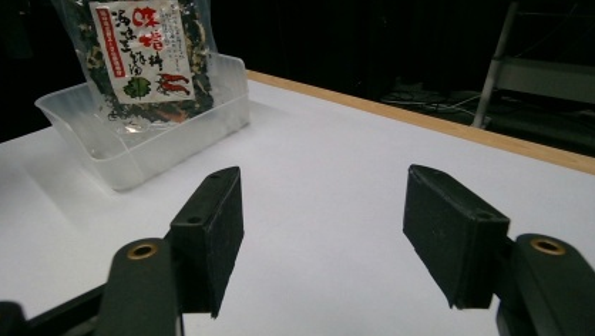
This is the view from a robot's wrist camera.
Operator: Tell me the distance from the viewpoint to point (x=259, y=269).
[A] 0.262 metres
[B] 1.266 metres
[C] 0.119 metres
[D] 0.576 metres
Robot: [A]
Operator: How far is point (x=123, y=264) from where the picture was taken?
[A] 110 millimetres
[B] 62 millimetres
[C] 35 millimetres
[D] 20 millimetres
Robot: [B]
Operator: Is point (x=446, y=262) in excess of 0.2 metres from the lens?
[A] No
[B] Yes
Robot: [A]
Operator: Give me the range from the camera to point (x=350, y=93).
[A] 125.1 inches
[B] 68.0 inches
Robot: [B]
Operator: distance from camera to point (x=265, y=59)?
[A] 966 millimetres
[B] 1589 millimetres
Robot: [B]
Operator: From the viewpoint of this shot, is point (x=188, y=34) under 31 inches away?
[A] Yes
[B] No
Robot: [A]
